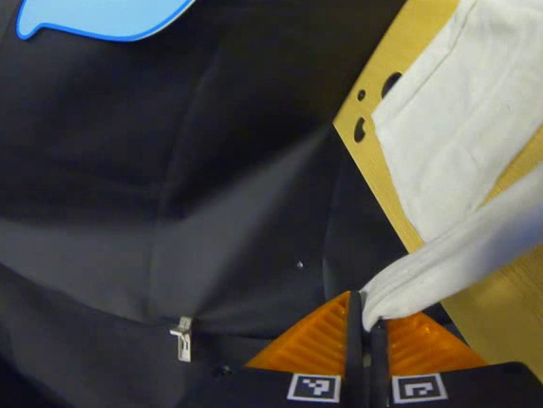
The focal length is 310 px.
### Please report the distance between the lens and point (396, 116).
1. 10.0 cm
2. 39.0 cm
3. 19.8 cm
2. 39.0 cm

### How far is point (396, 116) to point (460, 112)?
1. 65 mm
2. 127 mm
2. 127 mm

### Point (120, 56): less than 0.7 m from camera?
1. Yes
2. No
1. Yes

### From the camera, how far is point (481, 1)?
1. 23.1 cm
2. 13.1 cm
1. 23.1 cm

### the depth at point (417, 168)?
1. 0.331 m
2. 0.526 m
1. 0.331 m

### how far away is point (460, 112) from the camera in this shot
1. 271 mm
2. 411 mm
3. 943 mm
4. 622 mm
1. 271 mm

